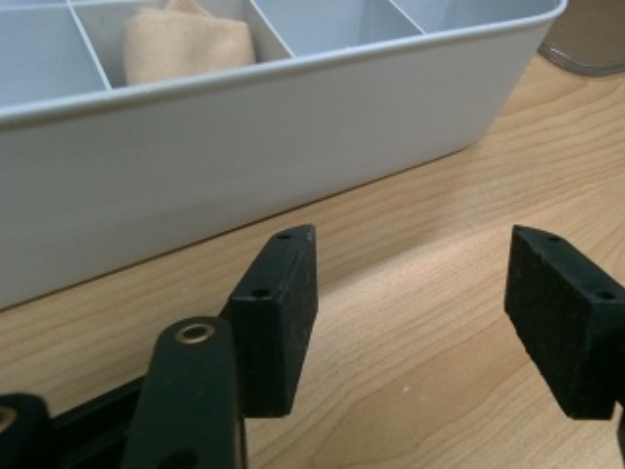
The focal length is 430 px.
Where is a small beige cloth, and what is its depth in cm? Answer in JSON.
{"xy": [182, 43], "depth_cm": 14.7}
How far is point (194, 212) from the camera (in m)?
0.15
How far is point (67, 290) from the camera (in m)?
0.15
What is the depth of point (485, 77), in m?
0.17
